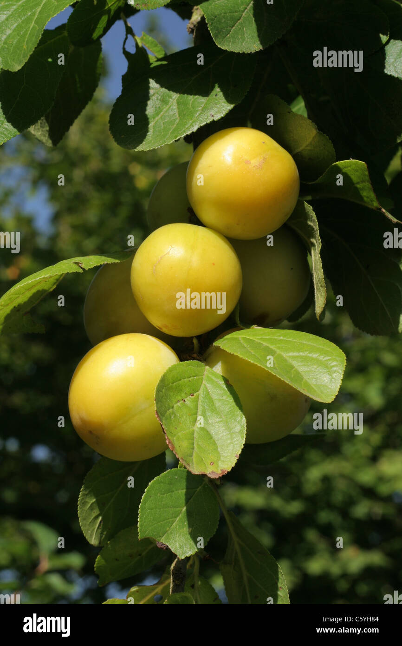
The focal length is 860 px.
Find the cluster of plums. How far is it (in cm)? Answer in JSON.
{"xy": [195, 293], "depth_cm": 25.9}
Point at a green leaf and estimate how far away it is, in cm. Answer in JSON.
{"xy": [178, 95], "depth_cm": 28.0}
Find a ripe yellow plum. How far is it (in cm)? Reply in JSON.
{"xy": [120, 396], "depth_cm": 25.5}
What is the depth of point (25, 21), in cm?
26.6
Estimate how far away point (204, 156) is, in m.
0.270
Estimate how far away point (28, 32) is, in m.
0.263
